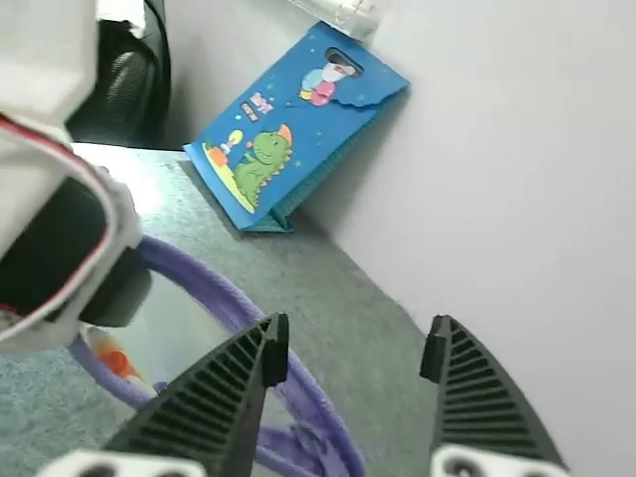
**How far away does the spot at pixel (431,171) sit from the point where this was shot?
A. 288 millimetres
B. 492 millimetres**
B. 492 millimetres

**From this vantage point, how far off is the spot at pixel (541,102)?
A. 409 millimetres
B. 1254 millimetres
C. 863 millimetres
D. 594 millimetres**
A. 409 millimetres

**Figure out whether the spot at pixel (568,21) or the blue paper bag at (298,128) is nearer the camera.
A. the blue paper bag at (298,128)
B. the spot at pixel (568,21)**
B. the spot at pixel (568,21)

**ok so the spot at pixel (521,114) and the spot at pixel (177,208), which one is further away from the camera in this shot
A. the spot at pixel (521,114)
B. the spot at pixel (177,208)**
B. the spot at pixel (177,208)

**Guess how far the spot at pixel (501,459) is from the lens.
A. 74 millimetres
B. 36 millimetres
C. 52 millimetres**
A. 74 millimetres

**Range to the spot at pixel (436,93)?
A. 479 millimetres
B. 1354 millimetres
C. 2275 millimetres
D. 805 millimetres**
A. 479 millimetres

